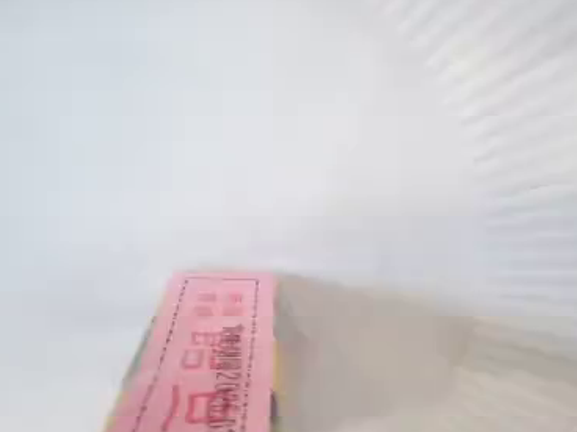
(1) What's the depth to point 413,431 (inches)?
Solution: Roughly 7in.
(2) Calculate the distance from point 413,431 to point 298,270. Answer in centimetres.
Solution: Around 4cm, point to point.
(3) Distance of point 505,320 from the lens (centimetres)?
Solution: It's 16cm away.
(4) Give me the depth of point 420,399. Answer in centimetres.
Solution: Roughly 17cm from the viewpoint.
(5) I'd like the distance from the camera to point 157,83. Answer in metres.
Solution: About 0.14m.
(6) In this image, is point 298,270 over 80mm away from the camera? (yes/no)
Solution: Yes.
